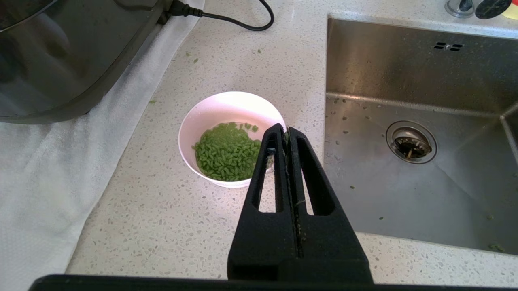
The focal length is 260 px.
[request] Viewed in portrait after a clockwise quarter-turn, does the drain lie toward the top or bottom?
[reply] bottom
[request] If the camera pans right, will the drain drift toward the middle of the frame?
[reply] yes
